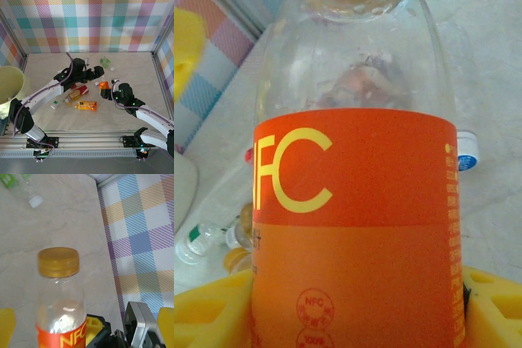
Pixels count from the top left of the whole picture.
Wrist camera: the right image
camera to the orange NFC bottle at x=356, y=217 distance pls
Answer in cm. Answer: 5.5 centimetres.
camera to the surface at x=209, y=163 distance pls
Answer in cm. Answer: 54.4 centimetres.
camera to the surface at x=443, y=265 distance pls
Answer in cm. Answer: 6.1 centimetres.
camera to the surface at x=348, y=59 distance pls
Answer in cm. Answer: 6.6 centimetres.
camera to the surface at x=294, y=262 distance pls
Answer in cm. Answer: 5.7 centimetres.
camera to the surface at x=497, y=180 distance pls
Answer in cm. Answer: 24.3 centimetres.
